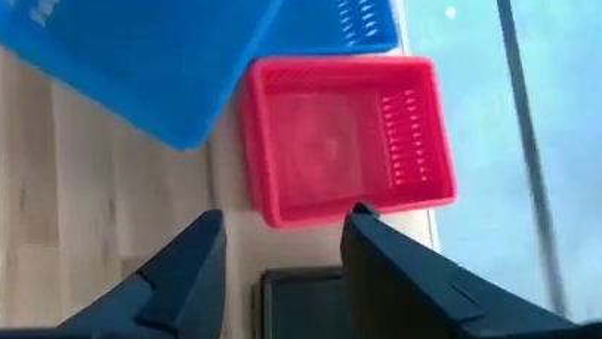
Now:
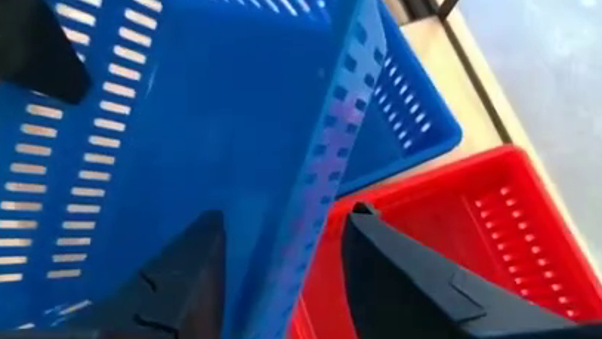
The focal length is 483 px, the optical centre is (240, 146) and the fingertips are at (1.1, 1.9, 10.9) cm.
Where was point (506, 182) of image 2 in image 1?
[411, 86]
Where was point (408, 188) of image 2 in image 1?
[337, 69]
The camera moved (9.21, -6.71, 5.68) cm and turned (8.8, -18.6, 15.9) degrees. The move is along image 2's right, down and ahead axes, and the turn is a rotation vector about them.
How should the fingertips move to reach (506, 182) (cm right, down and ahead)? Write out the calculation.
In image 1: (411, 86)
Lens distortion: small
Without the rotation = (411, 86) rotated by (-8.8, 18.6, -15.9) degrees = (593, 80)
Shift in y = 80 - 182 = -102 px
Pixels from centre = 80 - 146 = -66 px
Depth = (focal length * move down - pixels from centre * move ahead) / shift = (483 * (-6.71) - (-66) * 5.68) / (-102) = (-3240.93 - (-374.88)) / (-102) = -2866.05 / (-102) = 28.1 cm
Right of the camera: about 15.7 cm
Down from the camera: about 2.1 cm
Offset = (right, down, depth) - fingertips = (15.7, 2.1, 28.1) - (1.1, 1.9, 10.9) = (14.6, 0.2, 17.2) cm
Would closing now pinch that exact spot? no
